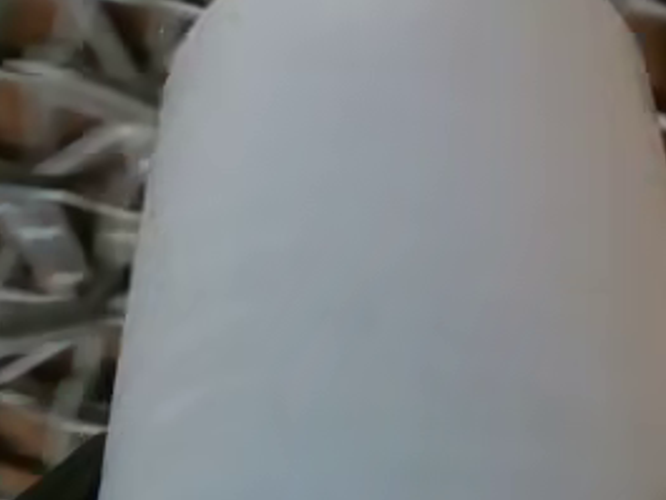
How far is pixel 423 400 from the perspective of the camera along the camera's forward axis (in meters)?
0.065

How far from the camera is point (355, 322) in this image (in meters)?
0.068

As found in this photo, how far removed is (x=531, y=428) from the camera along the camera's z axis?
0.210 ft

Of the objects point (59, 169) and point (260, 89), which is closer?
point (260, 89)

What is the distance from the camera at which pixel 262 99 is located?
3.30 inches

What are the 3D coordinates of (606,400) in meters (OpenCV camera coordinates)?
(0.023, 0.013, 0.067)

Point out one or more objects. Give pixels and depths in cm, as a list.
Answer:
- pale green cup (405, 277): 7.0 cm

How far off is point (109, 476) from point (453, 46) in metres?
0.053

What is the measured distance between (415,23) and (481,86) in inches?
0.40

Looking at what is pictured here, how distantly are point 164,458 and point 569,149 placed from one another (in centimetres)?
4.7

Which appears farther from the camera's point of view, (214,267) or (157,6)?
(157,6)

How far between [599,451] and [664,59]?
24.0 cm

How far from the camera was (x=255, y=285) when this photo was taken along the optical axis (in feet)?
0.238

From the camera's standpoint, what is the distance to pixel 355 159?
0.248 feet

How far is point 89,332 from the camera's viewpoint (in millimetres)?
299

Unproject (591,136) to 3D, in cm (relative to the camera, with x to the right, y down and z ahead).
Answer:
(2.7, -1.2, 8.1)

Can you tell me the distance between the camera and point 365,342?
0.067 metres
